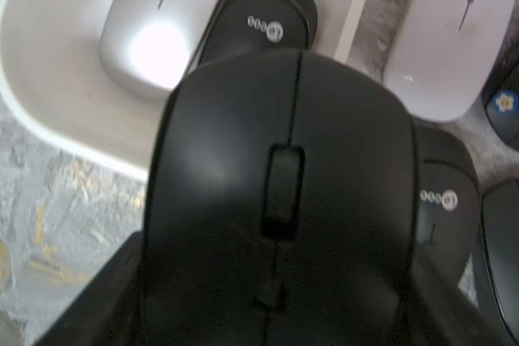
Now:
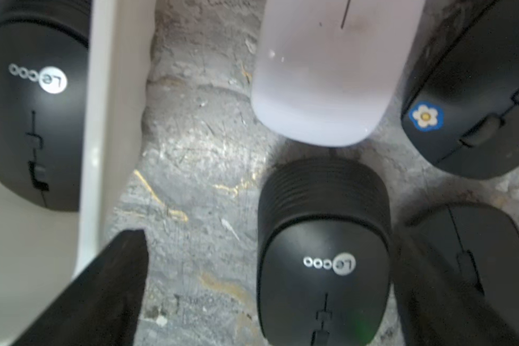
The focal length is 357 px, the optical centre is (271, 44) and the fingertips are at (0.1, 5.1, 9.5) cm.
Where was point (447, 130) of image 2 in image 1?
out of view
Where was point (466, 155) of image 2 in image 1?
out of view
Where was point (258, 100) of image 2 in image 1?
[392, 77]
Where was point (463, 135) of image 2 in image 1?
out of view
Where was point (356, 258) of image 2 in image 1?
[458, 197]
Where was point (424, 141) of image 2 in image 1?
[501, 123]
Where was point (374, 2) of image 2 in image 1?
[480, 17]
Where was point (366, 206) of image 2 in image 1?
[464, 162]
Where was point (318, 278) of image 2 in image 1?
[430, 209]
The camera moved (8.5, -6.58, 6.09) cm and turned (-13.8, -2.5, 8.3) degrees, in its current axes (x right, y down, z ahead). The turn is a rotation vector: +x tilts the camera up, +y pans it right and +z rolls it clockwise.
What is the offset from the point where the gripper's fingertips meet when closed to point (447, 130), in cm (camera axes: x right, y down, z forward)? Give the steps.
In image 1: out of view, so can't triangulate
Estimated depth: about 14.1 cm
Right of the camera: about 7.0 cm
Down from the camera: about 3.2 cm
Offset = (right, down, depth) - fingertips = (7.0, 3.2, 14.1) - (0.1, 5.1, 9.5) = (6.9, -1.9, 4.6) cm
If I closed now, would that point be between the fingertips? no
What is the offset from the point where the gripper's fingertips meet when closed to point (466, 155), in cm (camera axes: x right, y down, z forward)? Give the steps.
In image 1: out of view, so can't triangulate
Estimated depth: about 14.5 cm
Right of the camera: about 7.9 cm
Down from the camera: about 4.2 cm
Offset = (right, down, depth) - fingertips = (7.9, 4.2, 14.5) - (0.1, 5.1, 9.5) = (7.8, -0.9, 5.0) cm
If I closed now, would that point be between the fingertips? no
